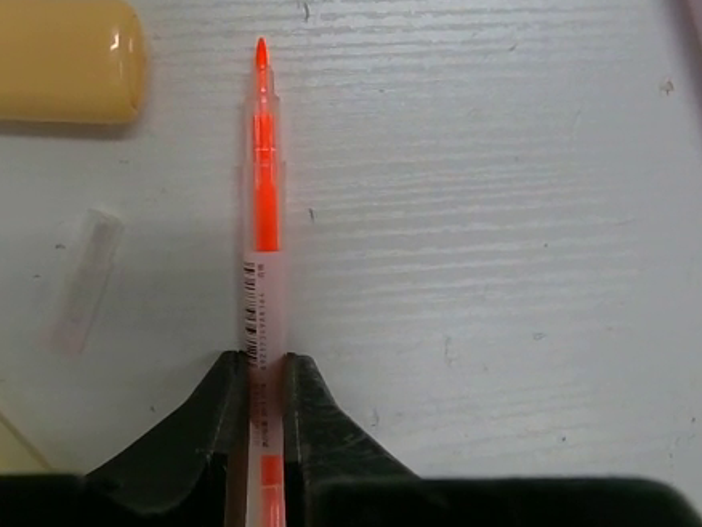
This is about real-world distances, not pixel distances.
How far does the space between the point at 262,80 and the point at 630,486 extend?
11.8 cm

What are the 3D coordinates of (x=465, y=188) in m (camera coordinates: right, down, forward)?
(0.026, -0.017, 0.148)

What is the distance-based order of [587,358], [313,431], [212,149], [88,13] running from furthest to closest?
[587,358], [212,149], [88,13], [313,431]

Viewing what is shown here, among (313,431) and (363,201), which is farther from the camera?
(363,201)

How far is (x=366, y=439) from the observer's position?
91 millimetres

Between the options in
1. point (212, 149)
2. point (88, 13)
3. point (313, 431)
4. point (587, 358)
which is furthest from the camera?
point (587, 358)

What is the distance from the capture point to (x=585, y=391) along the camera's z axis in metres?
0.16

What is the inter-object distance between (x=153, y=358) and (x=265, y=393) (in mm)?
28

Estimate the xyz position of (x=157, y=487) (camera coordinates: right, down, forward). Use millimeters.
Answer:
(-22, 26, 69)

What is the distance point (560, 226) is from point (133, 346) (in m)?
0.10

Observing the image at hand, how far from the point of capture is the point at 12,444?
13.8 cm

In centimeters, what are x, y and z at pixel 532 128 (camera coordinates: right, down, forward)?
(4.1, -3.0, 14.8)

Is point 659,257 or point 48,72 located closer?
point 48,72

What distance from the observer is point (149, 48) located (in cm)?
13.4

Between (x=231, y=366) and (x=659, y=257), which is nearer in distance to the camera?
(x=231, y=366)

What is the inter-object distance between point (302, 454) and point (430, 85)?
9.1cm

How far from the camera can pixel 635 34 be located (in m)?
0.15

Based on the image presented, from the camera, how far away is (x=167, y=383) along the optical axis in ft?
0.48

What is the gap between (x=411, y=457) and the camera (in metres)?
0.16

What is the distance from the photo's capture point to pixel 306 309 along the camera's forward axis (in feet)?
0.48

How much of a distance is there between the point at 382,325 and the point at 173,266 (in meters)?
0.05

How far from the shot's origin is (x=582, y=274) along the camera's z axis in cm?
15.5

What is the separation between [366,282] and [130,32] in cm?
7.3
